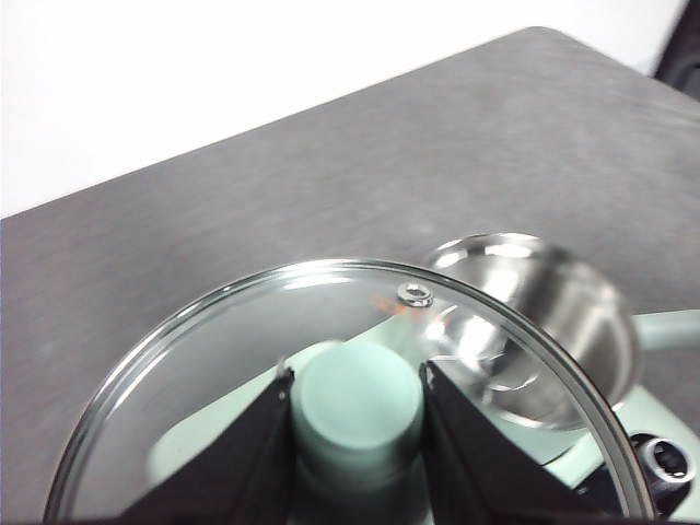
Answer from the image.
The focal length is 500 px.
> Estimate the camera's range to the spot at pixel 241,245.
55.4 cm.
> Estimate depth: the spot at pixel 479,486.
8.2 cm.
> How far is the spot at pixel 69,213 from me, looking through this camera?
57.1 cm.
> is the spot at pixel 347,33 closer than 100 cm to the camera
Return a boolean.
True
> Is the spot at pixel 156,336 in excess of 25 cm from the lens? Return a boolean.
False
